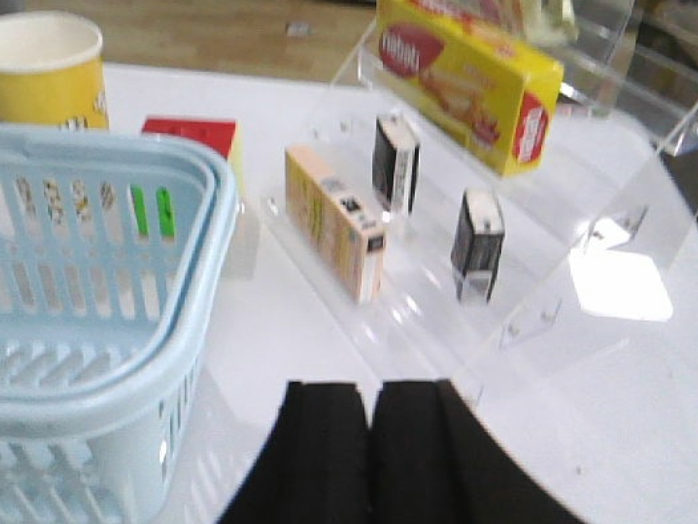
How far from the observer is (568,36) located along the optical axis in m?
0.49

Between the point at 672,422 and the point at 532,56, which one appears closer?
the point at 532,56

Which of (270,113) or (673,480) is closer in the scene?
(673,480)

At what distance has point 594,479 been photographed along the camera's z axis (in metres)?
0.48

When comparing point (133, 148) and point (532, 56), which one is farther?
point (532, 56)

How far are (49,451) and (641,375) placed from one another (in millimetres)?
455

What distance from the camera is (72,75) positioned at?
0.55 m

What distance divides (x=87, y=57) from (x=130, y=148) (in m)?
0.17

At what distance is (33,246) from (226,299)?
0.17m

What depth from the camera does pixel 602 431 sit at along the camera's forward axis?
20.11 inches

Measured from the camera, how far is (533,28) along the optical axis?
19.25 inches

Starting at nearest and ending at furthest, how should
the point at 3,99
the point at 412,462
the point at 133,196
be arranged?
the point at 412,462 → the point at 133,196 → the point at 3,99

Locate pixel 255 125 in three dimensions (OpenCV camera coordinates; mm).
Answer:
(-115, -169, 812)

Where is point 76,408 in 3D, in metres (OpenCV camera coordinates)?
(-0.113, 0.061, 0.276)

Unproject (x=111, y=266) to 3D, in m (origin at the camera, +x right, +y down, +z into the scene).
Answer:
(-0.177, 0.003, 0.491)

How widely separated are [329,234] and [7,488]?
320 millimetres

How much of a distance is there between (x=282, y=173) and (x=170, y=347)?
1.468 ft

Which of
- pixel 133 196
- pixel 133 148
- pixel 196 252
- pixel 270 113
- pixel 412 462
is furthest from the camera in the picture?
pixel 270 113

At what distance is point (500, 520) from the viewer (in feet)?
0.25

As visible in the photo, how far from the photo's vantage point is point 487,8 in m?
0.51

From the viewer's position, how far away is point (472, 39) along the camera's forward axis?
19.14 inches

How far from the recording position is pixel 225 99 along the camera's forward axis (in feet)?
2.82

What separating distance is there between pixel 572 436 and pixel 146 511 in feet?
1.02
